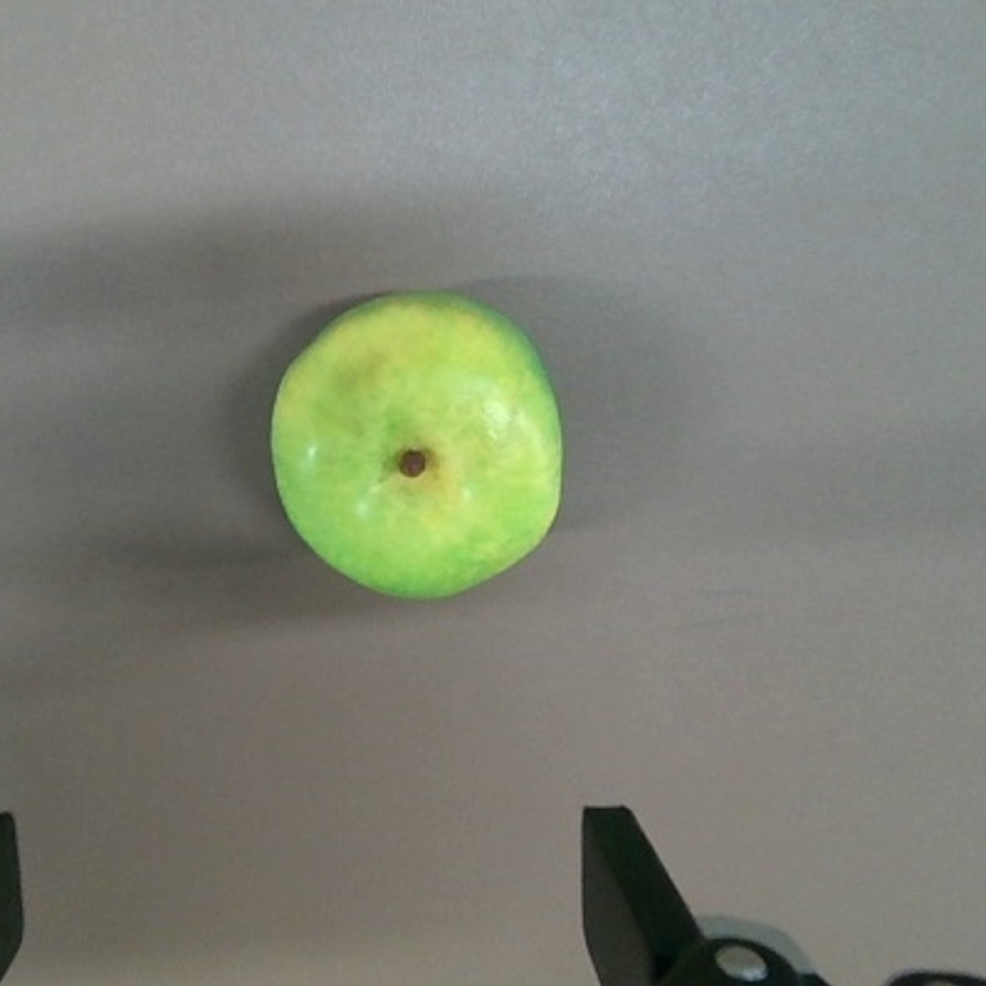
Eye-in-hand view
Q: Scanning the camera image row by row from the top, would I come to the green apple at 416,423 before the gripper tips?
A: yes
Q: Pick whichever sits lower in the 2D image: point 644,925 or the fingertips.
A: point 644,925
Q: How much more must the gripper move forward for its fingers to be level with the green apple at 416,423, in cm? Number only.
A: 7.9
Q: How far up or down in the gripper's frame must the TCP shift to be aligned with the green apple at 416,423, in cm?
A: up 6.4
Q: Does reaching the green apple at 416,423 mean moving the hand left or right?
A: right
